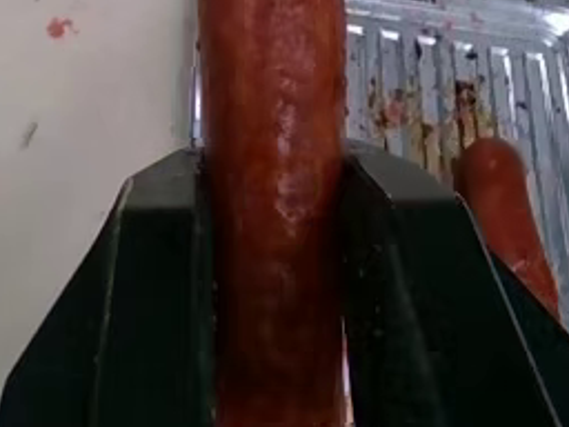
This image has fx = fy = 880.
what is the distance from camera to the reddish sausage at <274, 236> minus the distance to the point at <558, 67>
approx. -19.3 cm
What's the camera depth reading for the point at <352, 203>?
approx. 8.8 cm
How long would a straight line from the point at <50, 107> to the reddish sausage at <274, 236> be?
approx. 15.9 cm
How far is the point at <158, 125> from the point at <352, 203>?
approx. 15.9 cm
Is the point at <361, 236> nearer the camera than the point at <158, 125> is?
yes
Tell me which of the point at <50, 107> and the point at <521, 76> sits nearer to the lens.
the point at <50, 107>
